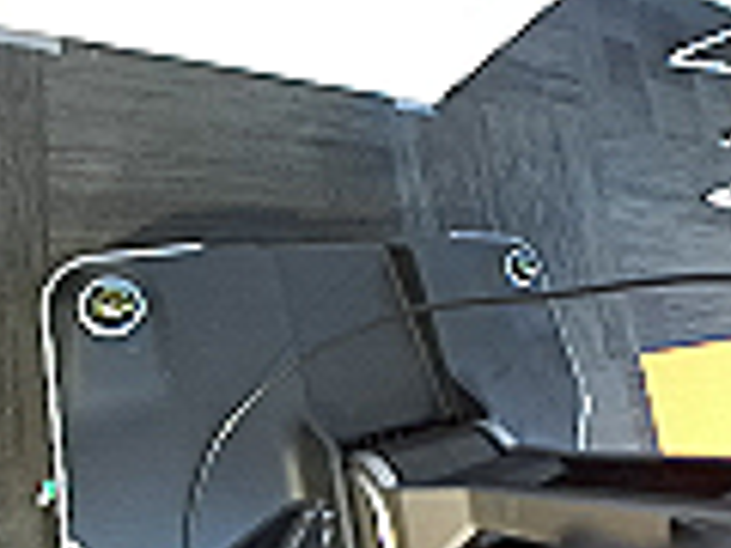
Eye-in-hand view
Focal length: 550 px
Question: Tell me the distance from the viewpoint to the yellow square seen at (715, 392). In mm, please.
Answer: 1410 millimetres

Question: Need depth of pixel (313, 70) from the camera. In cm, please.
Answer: 103.4 centimetres

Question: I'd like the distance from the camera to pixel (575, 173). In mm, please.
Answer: 1377 millimetres

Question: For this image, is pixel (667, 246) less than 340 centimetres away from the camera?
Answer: yes

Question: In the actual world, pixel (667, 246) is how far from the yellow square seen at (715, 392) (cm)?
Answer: 41.7 centimetres

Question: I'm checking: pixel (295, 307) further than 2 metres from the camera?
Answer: no

